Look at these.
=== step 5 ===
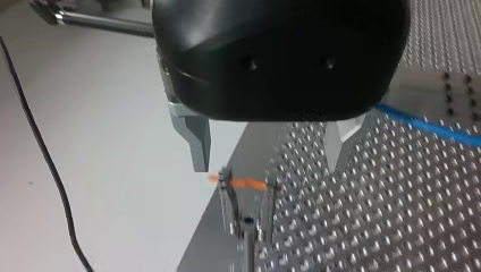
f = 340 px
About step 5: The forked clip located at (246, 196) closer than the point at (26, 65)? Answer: Yes
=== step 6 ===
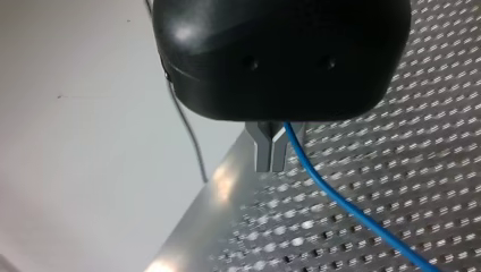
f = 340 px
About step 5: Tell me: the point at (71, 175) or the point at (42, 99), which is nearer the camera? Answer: point at (71, 175)
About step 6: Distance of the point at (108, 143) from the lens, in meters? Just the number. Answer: 1.01
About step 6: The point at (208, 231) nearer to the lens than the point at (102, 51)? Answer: Yes
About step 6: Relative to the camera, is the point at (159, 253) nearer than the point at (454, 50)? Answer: Yes
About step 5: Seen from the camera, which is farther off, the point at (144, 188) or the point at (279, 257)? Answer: point at (144, 188)
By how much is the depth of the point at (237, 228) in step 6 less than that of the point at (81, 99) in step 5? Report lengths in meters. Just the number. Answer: 1.28
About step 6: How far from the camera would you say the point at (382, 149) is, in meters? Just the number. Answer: 0.37
